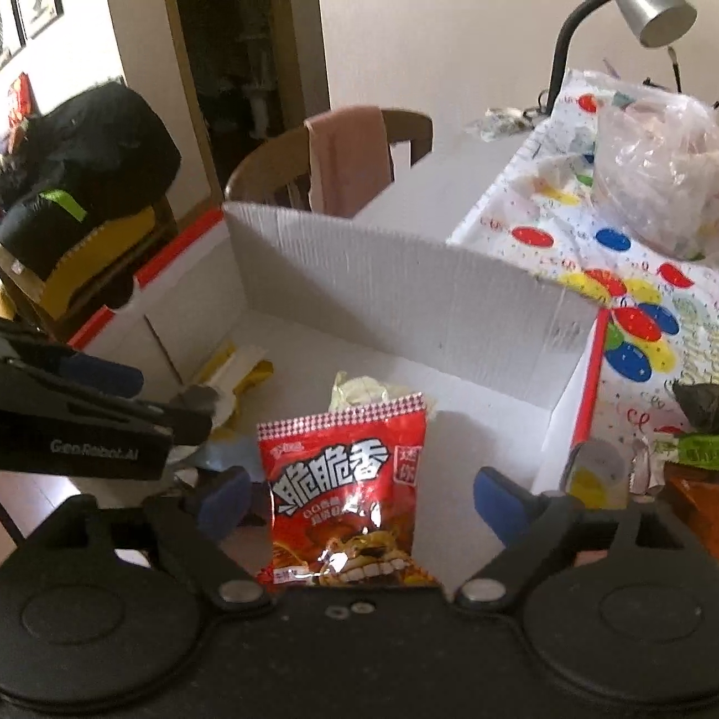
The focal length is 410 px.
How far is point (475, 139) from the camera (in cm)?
59.9
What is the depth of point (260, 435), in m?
0.243
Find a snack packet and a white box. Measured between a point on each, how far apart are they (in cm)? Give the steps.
Snack packet: at (342, 493), depth ≈ 19.8 cm
White box: at (406, 287), depth ≈ 26.3 cm
Difference across the image ≈ 12.1 cm
Depth difference = 26.3 - 19.8 = 6.5 cm
Distance = √(difference across the image² + depth difference²) = √(12.1² + 6.5²) = 13.7 cm
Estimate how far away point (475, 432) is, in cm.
27.2
